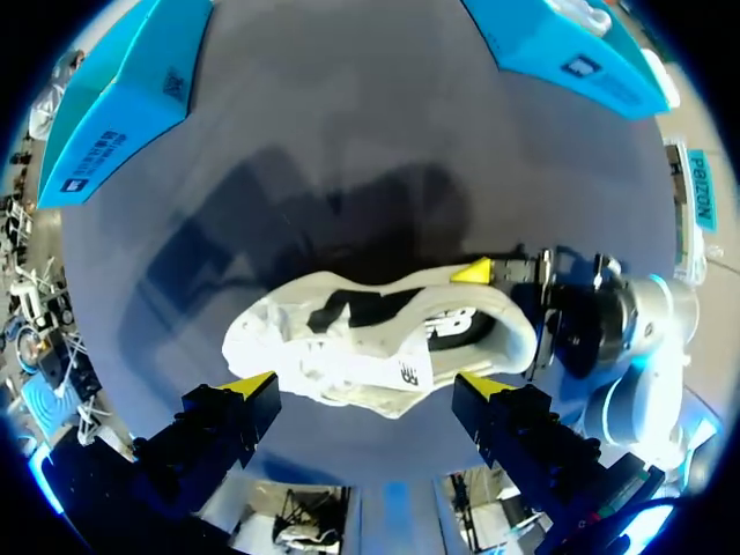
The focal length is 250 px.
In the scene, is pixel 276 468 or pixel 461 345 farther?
pixel 276 468

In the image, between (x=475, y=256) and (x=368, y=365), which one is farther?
(x=475, y=256)

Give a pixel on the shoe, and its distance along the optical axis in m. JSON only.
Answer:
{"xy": [382, 340], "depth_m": 0.155}

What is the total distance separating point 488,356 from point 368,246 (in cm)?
15.4

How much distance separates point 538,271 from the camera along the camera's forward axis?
18.6cm

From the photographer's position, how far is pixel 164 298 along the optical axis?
0.836 feet

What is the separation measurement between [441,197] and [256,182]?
194 mm

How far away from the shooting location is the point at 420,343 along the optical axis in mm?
152

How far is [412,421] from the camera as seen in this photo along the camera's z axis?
0.974ft

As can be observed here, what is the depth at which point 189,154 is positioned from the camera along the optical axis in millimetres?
210

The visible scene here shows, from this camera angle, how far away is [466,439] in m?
0.312

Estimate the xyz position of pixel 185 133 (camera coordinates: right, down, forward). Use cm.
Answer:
(-23.3, -19.2, 20.2)

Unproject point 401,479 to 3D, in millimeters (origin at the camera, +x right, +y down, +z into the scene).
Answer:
(61, 356, 336)

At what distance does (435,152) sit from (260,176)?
0.184 metres

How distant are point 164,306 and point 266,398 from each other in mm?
302

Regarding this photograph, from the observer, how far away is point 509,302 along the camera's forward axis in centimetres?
16.8

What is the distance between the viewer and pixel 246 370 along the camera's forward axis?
20.7 cm

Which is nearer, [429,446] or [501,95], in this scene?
[501,95]
